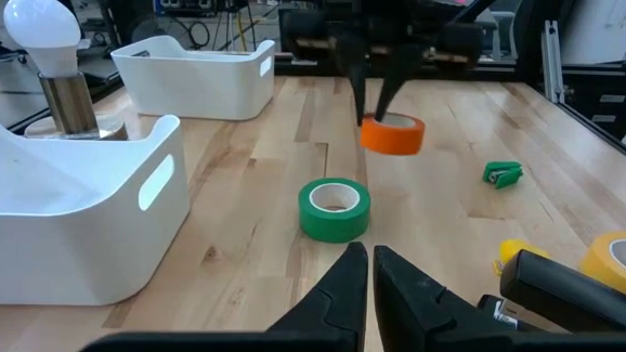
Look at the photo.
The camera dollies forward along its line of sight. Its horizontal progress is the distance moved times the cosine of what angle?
31 degrees
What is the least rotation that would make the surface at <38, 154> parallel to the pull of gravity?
9 degrees
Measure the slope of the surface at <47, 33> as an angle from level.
86 degrees
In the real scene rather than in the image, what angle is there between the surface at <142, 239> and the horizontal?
85 degrees
